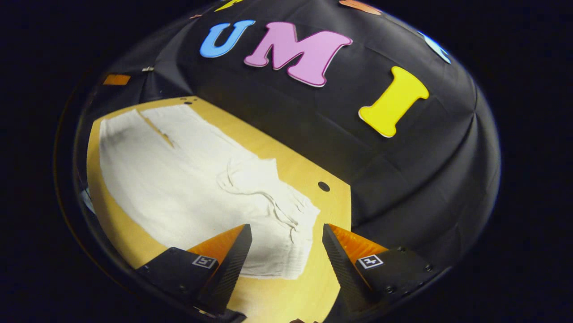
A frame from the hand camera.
What's the range from the camera to the point at [354, 169]?
A) 1063mm B) 294mm C) 559mm D) 2022mm
Answer: C
Assess if the point at [216, 222] is at a larger distance from the camera than the point at [239, 107].
A) No B) Yes
Answer: A
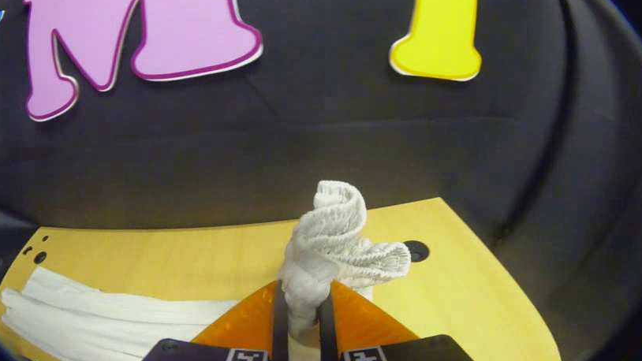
What's the range from the camera to the point at [90, 145]?
A) 161mm B) 269mm
Answer: B
Assess if the point at [177, 163] is at a larger distance from the camera than the point at [281, 21].
A) Yes B) No
Answer: A
